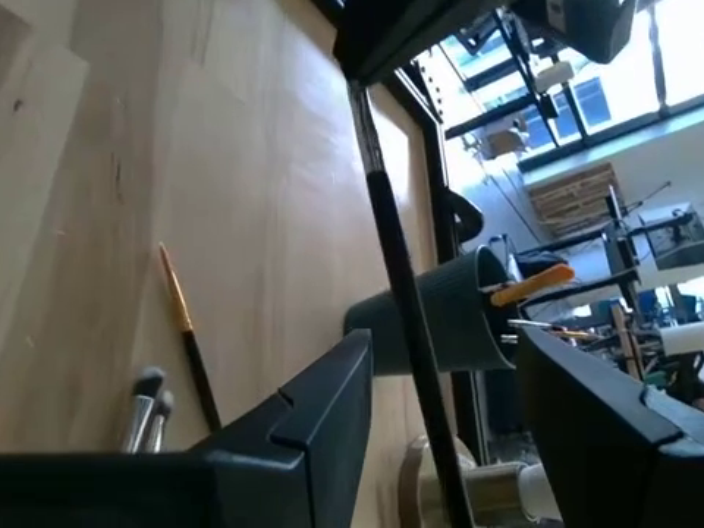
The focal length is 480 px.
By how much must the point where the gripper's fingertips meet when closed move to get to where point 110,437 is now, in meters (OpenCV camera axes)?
(-0.115, 0.048, 0.085)

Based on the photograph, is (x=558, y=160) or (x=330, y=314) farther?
(x=558, y=160)

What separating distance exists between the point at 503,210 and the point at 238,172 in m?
4.12

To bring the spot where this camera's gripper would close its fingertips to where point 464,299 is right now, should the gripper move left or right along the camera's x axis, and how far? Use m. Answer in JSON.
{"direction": "right", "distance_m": 0.043}

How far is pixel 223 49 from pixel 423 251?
26.6 centimetres

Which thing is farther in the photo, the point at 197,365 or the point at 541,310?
the point at 541,310

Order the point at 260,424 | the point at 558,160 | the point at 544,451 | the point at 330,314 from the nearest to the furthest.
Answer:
the point at 260,424
the point at 544,451
the point at 330,314
the point at 558,160

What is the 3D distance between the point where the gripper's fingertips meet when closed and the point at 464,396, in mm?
365

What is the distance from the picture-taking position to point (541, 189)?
477.5 centimetres

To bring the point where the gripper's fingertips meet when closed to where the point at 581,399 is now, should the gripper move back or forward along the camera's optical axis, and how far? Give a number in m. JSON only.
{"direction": "back", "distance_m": 0.036}

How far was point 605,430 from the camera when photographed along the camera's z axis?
6.4 centimetres

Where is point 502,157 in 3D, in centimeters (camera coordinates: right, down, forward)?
(148.3, -104.6, 452.0)

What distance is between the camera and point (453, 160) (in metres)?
3.37

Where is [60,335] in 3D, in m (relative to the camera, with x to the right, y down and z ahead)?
(-0.107, 0.026, 0.189)

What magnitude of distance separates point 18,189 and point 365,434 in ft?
0.57

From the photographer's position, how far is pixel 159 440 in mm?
204

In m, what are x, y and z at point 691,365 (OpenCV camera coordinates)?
(2.069, 0.624, 2.652)

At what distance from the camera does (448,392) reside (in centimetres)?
44.6

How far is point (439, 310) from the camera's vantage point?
0.28 m

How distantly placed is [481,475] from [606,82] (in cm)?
479.5

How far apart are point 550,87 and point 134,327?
283.3 cm

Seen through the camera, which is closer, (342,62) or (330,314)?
(342,62)

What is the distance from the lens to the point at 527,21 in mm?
201

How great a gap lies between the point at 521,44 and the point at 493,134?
1903 millimetres

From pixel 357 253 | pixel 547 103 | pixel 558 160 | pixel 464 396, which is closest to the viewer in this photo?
pixel 357 253

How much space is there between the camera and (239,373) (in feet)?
0.82

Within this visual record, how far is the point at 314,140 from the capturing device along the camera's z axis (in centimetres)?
37.7
